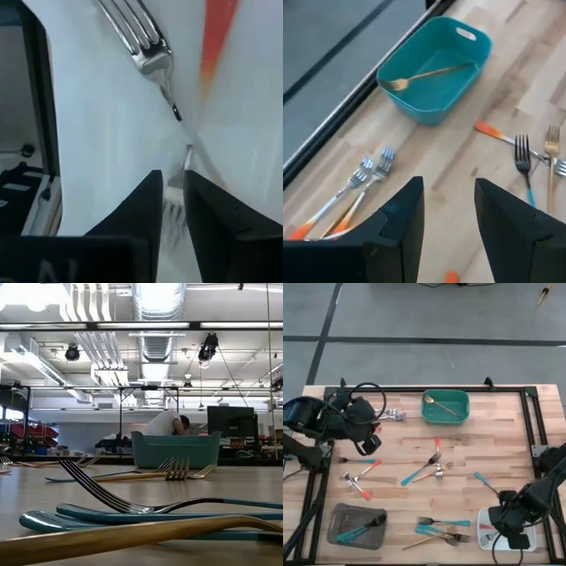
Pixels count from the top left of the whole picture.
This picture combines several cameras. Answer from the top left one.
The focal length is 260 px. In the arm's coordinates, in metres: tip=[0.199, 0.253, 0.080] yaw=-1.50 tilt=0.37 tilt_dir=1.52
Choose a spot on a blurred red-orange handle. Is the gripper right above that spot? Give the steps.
Blurred red-orange handle: at (215, 31)
Spot straight below the gripper: (208, 135)
Offset right in the picture ≈ 0.000 m
Offset up in the picture ≈ 0.066 m
Picture right, in the arm's axes = (cos(yaw), sin(yaw)) = (cos(-1.50), sin(-1.50)) = (0.071, -0.997)
Picture up, in the arm's axes = (-sin(yaw), cos(yaw)) = (0.997, 0.071)
Move = offset right × picture right + offset up × picture up = 0.000 × (0.071, -0.997) + 0.066 × (0.997, 0.071) = (0.066, 0.005) m
Target = tip + move = (0.199, 0.253) + (0.066, 0.005) = (0.265, 0.258) m
Distance to move = √(0.066² + 0.005²) = 0.066 m
Lined up (within 0.02 m)? 0.066 ≥ 0.02, so no
